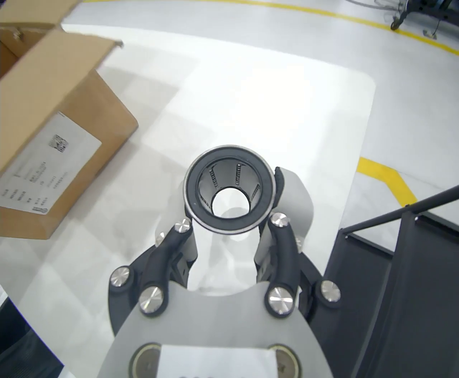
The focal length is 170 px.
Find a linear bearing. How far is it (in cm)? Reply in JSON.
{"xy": [195, 200], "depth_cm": 9.5}
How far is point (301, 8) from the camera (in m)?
1.509
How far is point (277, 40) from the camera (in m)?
1.351
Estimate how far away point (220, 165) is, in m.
0.108
